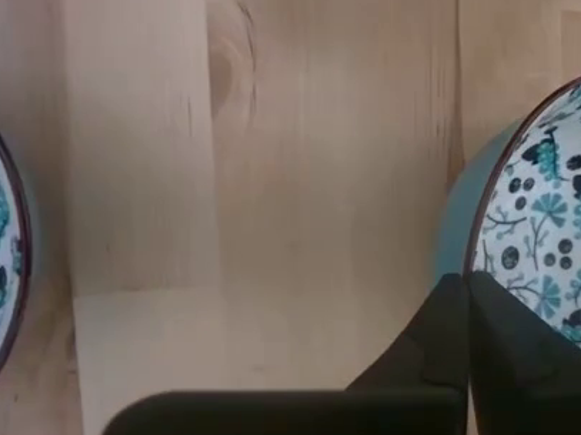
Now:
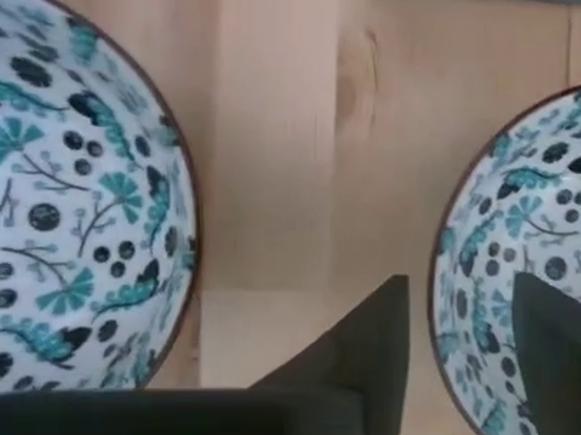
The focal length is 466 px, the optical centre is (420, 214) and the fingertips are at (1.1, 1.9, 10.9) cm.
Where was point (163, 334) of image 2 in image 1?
out of view
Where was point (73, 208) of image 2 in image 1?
out of view
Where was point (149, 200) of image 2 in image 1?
out of view
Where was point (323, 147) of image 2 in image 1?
[199, 135]
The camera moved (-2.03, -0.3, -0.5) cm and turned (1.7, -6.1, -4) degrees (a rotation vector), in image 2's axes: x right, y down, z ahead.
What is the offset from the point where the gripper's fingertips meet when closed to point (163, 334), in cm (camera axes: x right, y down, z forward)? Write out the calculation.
Match in image 1: out of view, so can't triangulate
Depth ≈ 11.4 cm
Right of the camera = (x - centre x) × depth / focal length = (163 - 420) × 11.4 / 466 = -6.3 cm
Down from the camera = (y - centre y) × depth / focal length = (334 - 214) × 11.4 / 466 = 2.9 cm
From the fingertips = (right, down, depth) - fingertips = (-6.3, 2.9, 11.4) - (1.1, 1.9, 10.9) = (-7.4, 1.0, 0.5) cm
Between the fingers? no
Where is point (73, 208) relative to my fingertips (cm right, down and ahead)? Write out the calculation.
Match in image 1: out of view, so can't triangulate
Depth ≈ 14.9 cm
Right of the camera = (x - centre x) × depth / focal length = (73 - 420) × 14.9 / 466 = -11.1 cm
Down from the camera = (y - centre y) × depth / focal length = (208 - 214) × 14.9 / 466 = -0.2 cm
From the fingertips = (right, down, depth) - fingertips = (-11.1, -0.2, 14.9) - (1.1, 1.9, 10.9) = (-12.2, -2.1, 4.0) cm
Between the fingers? no
